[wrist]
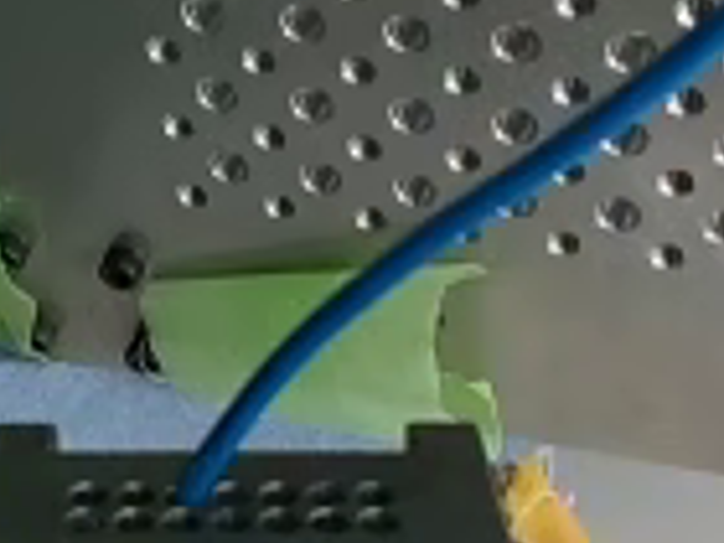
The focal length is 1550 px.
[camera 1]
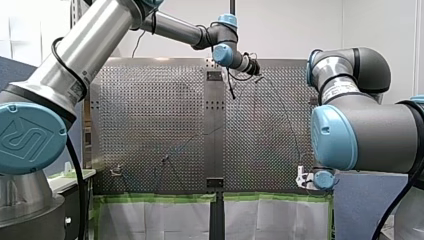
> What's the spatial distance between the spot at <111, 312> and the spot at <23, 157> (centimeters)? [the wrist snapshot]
5.0 cm
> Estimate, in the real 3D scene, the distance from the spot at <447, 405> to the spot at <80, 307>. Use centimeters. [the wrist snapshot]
9.3 cm
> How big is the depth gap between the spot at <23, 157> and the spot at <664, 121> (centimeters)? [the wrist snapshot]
5.2 cm
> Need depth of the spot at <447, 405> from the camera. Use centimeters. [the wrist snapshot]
36.2 cm
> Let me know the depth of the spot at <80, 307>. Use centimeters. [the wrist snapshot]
37.8 cm
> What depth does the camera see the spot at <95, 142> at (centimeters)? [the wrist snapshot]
33.4 cm
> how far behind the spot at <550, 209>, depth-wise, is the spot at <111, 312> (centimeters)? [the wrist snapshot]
6.1 cm
